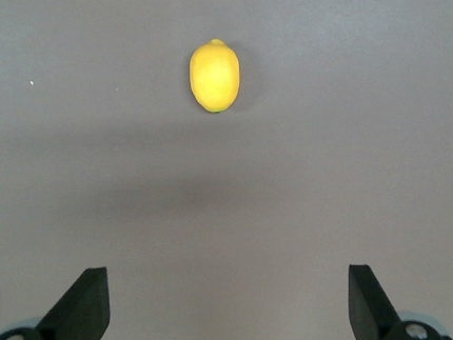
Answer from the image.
Query: Where does the lemon lie vertically with respect to the gripper's line of approach, according to the wrist camera? Answer in mm.
Result: up by 96 mm
Query: For alignment with the lemon, what lateral step should the arm take? Answer in mm.
Result: left by 35 mm
Query: The lemon: still ahead of the fingertips after they advance 200 mm in the direction they face?
Result: yes
